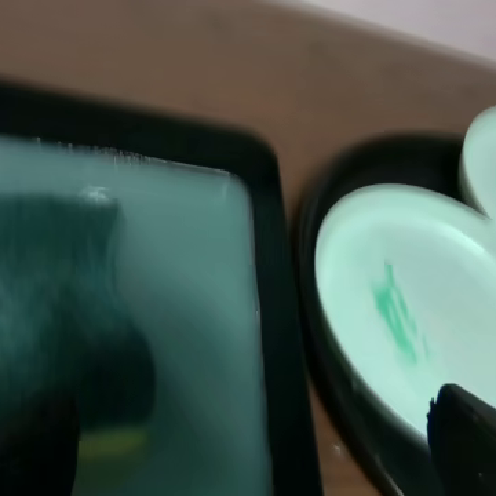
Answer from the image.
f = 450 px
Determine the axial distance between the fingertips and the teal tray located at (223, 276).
0.144 metres in the pointing direction.
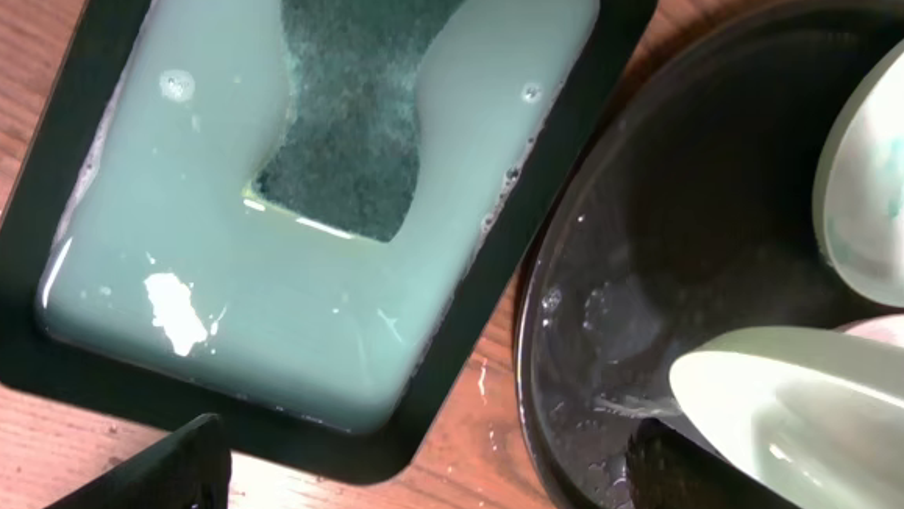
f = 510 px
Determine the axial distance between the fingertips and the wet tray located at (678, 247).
0.192 metres in the pointing direction.
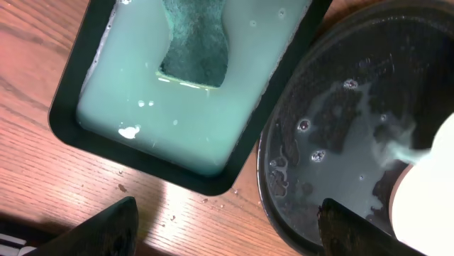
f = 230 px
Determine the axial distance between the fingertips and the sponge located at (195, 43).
0.172 metres in the pointing direction.
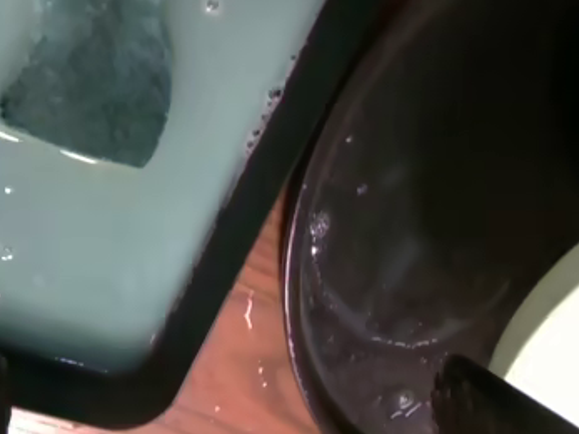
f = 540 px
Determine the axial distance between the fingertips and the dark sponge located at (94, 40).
0.159 metres in the pointing direction.
